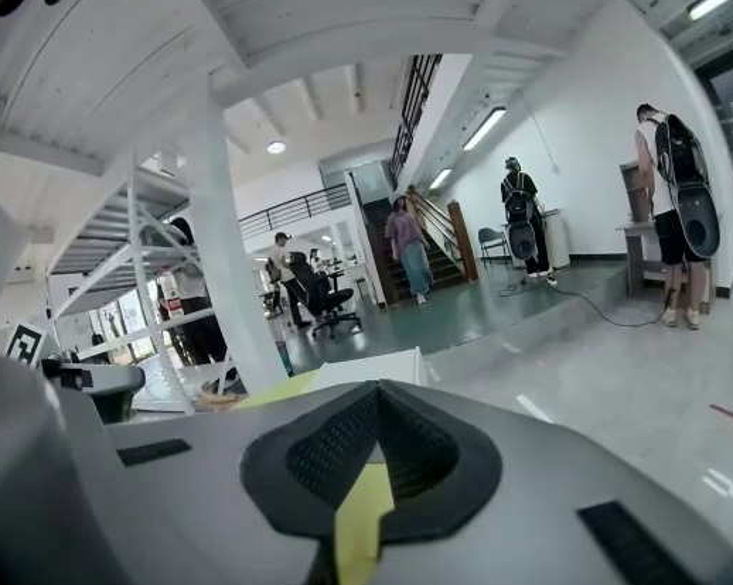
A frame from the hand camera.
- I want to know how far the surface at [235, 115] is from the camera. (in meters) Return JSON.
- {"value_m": 4.48}
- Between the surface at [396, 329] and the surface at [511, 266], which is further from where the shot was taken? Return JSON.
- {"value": "surface at [511, 266]"}
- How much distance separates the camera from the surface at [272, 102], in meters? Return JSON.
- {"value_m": 4.78}
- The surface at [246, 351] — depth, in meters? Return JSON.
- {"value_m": 1.28}
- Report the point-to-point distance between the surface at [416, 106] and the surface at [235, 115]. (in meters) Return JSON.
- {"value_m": 5.23}
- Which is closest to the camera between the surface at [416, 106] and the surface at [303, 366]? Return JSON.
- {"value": "surface at [303, 366]"}
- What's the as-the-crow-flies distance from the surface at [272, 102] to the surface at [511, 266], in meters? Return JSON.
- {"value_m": 7.70}
